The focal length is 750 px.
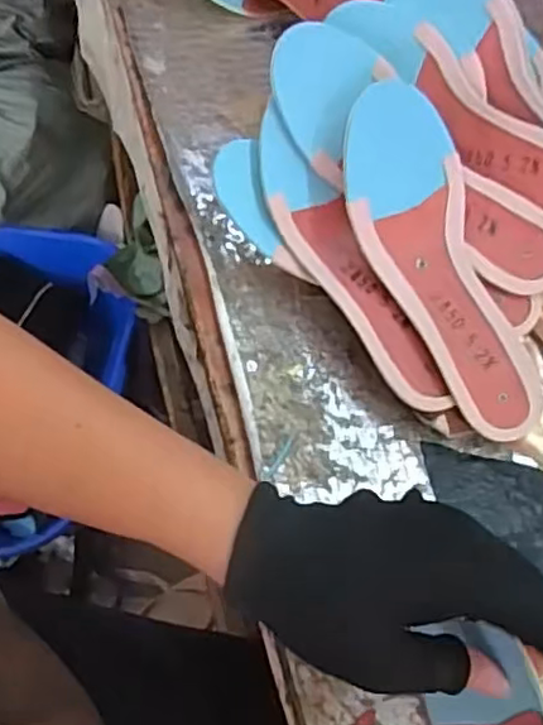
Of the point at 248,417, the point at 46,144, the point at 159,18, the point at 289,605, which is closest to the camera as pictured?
the point at 289,605

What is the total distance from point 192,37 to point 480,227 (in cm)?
29.2

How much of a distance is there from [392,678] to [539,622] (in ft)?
0.20

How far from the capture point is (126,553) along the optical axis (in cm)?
110.0

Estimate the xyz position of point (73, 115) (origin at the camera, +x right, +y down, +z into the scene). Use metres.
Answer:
(-0.292, -0.359, 1.130)

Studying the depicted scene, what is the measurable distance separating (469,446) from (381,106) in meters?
0.20

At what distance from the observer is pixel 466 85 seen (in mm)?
481

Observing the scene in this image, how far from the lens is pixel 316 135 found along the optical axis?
45.5 centimetres

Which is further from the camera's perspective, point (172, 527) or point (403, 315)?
point (403, 315)

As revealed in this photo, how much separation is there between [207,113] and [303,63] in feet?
0.43

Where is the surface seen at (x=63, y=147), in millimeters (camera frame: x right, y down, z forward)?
(-308, -314, 1131)

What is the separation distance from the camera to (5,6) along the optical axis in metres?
1.16

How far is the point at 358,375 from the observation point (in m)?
0.44

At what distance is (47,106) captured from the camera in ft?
3.69

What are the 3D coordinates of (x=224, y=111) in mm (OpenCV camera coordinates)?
(-35, -179, 557)

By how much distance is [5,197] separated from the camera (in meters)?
1.12

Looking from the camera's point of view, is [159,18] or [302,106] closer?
[302,106]

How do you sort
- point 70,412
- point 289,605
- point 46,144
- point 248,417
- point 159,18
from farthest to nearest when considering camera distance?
1. point 46,144
2. point 159,18
3. point 248,417
4. point 70,412
5. point 289,605

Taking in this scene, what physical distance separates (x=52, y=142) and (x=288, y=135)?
76.8cm

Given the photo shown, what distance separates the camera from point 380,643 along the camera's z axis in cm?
28.7

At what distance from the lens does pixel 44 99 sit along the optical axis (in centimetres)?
113.1

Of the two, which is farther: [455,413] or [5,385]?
[455,413]

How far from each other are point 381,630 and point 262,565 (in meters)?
0.05
